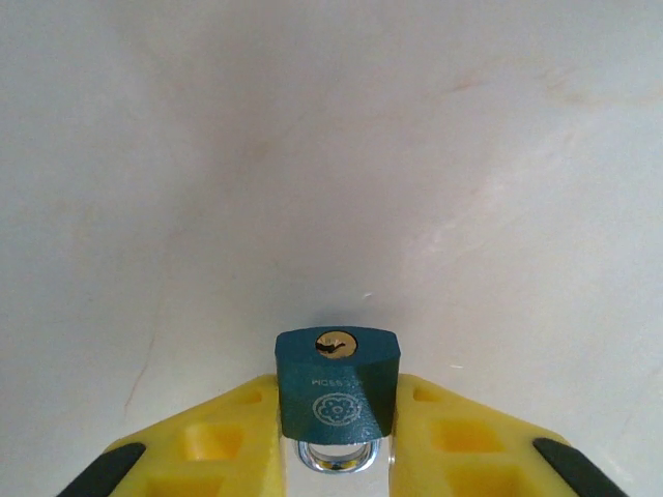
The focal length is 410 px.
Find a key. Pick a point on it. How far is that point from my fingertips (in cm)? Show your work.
Where the fingertips would meet: at (338, 399), depth ≈ 9.4 cm
Key: at (334, 381), depth ≈ 7.8 cm
Forward = object depth − fingertip depth = 7.8 − 9.4 = -1.6 cm
Right of the fingertips ≈ -0.1 cm
Down from the fingertips ≈ -0.9 cm
Distance = √(forward² + right² + down²) = √((-1.6)² + (-0.1)² + (-0.9)²) = 1.8 cm
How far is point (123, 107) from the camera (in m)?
0.077
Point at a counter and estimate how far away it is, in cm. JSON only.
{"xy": [311, 155], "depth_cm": 8.5}
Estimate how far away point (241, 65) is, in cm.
7.7
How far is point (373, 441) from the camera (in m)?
0.086
